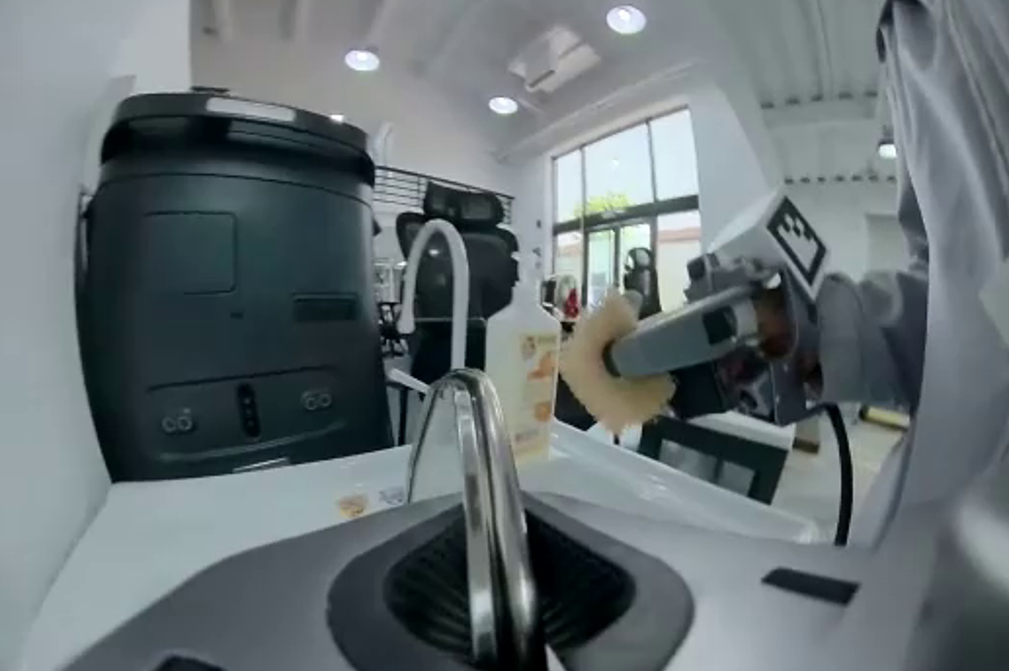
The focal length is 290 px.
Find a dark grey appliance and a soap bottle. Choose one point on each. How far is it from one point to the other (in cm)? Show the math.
Dark grey appliance: pixel (229, 324), depth ≈ 35.6 cm
Soap bottle: pixel (524, 336), depth ≈ 38.9 cm
Gap across the image ≈ 44.1 cm
Depth gap = 38.9 - 35.6 = 3.3 cm
Distance = sqrt(gap across the image^2 + depth gap^2) = sqrt(44.1^2 + 3.3^2) = 44.2 cm
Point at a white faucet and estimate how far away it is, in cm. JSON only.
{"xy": [432, 227], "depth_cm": 39.4}
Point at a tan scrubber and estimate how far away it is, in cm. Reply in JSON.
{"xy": [615, 400], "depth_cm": 17.4}
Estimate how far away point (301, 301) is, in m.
0.437
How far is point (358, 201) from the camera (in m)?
0.502
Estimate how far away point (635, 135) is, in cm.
452.1
